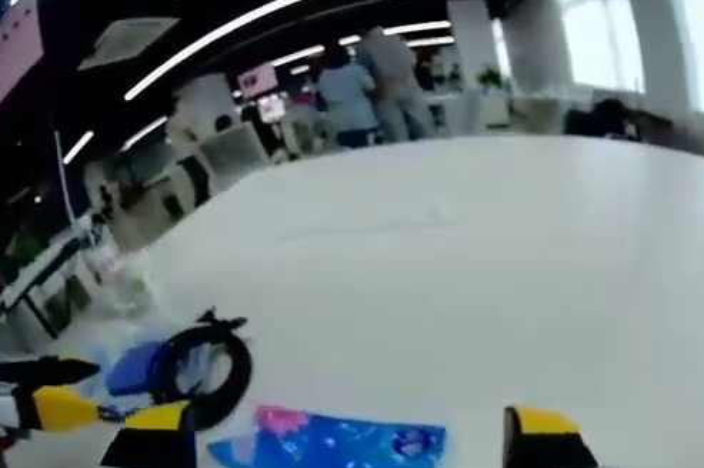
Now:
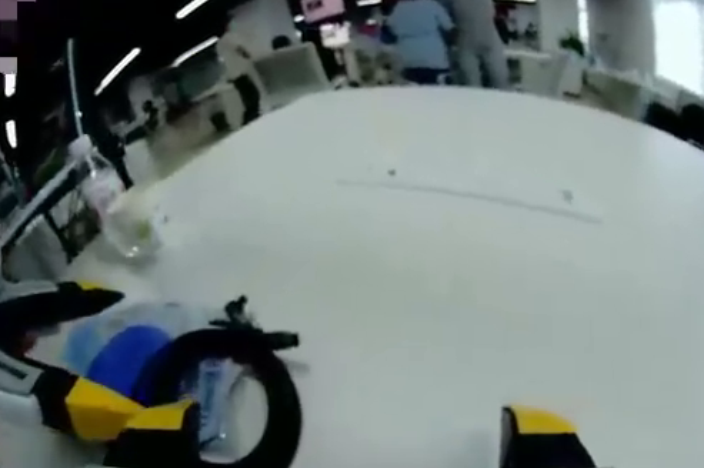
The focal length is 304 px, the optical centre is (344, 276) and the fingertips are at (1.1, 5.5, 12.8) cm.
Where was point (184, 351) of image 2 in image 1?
[178, 344]
